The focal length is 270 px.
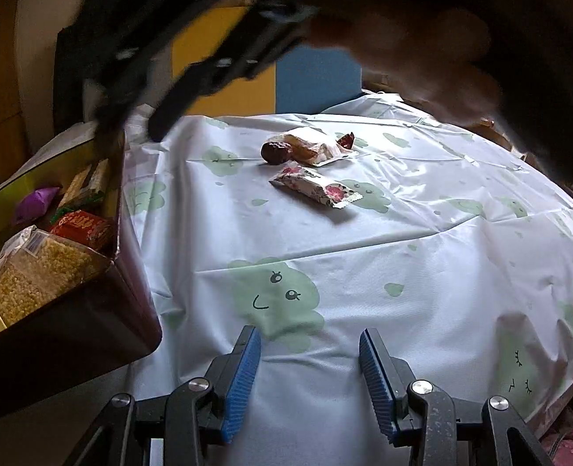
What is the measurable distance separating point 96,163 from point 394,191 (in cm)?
32.4

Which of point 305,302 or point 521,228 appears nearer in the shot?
point 305,302

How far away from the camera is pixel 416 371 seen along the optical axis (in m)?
0.106

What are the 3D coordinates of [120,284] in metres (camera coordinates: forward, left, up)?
(0.087, 0.064, -0.018)

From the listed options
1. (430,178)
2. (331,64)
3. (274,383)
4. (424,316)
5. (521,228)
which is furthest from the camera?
(331,64)

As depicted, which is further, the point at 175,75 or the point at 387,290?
the point at 175,75

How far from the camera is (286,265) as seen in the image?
161 millimetres

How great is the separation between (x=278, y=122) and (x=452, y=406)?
0.422 m

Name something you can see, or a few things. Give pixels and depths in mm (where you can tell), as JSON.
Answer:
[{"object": "pink patterned packet", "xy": [315, 187], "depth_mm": 222}, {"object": "dark round sweet", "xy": [275, 152], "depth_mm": 276}, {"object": "clear-wrapped pastry", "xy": [311, 149]}]

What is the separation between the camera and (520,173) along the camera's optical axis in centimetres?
42.3

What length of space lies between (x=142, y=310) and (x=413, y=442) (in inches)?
4.50

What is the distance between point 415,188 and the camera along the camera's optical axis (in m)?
0.274

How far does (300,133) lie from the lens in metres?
0.322

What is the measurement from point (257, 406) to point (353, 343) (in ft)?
0.180

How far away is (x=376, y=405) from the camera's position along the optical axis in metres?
0.075

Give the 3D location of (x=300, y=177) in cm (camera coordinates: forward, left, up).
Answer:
(23.3, -1.1, 4.9)

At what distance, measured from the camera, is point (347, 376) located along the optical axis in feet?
0.349

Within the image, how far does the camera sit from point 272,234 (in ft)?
0.609
